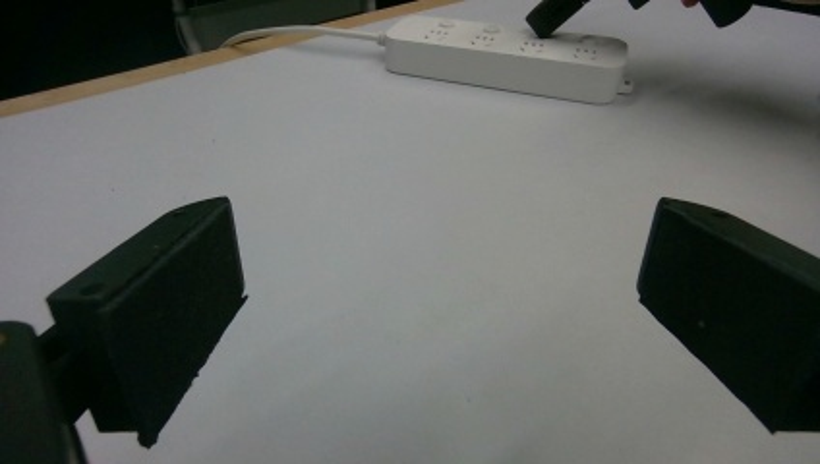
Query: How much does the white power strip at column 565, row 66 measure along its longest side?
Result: 19.9 cm or so.
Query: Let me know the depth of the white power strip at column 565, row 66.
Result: Somewhere near 33.0 cm.
